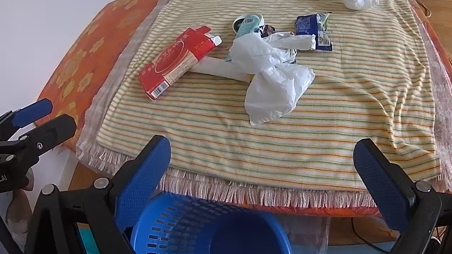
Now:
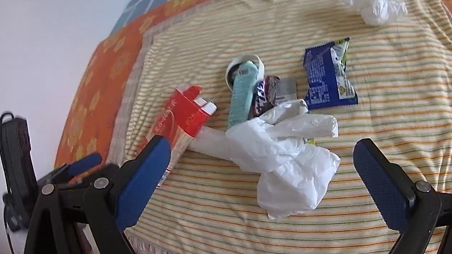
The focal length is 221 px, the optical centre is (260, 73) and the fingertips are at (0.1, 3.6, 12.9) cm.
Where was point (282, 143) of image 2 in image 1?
[275, 48]
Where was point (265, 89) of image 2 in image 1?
[264, 30]
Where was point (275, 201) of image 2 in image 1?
[260, 101]
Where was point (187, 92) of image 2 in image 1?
[199, 29]
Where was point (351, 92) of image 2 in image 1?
[328, 42]
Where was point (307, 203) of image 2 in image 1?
[286, 100]
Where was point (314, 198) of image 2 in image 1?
[293, 96]
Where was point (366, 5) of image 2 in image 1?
out of view
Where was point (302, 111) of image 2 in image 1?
[291, 37]
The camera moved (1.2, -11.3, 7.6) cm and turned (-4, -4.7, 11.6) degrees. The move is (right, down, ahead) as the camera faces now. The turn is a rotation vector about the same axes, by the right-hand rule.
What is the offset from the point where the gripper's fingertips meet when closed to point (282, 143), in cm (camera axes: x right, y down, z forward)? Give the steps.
Match in image 1: (275, 48)
Lens distortion: small
Corrected for the turn = (275, 48) rotated by (4, 4.7, -11.6) degrees = (286, 28)
Disparity in y = 28 − 143 = -115 px
Pixels from centre = 28 − 73 = -45 px
Depth = (focal length × move down − pixels from centre × move ahead) ÷ disparity = (221 × (-11.3) − (-45) × 7.6) ÷ (-115) = (-2497.3 − (-342)) ÷ (-115) = -2155.3 ÷ (-115) = 18.7 cm
Right of the camera ≈ 1.9 cm
Down from the camera ≈ 6.2 cm
Offset = (right, down, depth) − fingertips = (1.9, 6.2, 18.7) − (0.1, 3.6, 12.9) = (1.8, 2.6, 5.8) cm
Is that point where the fingertips would close? no
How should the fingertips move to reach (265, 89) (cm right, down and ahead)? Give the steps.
Match in image 1: (264, 30)
Lens distortion: small
Corrected for the turn = (264, 30) rotated by (4, 4.7, -11.6) degrees = (272, 12)
Disparity in y = 12 − 89 = -77 px
Pixels from centre = 12 − 73 = -61 px
Depth = (focal length × move down − pixels from centre × move ahead) ÷ disparity = (221 × (-11.3) − (-61) × 7.6) ÷ (-77) = (-2497.3 − (-463.6)) ÷ (-77) = -2033.7 ÷ (-77) = 26.4 cm
Right of the camera = (x − centre x) × depth ÷ focal length = (265 − 260) × 26.4 ÷ 221 = 0.6 cm
Down from the camera = (y − centre y) × depth ÷ focal length = (89 − 73) × 26.4 ÷ 221 = 1.9 cm
Offset = (right, down, depth) − fingertips = (0.6, 1.9, 26.4) − (0.1, 3.6, 12.9) = (0.5, -1.7, 13.5) cm
Is that point where the fingertips would close? no
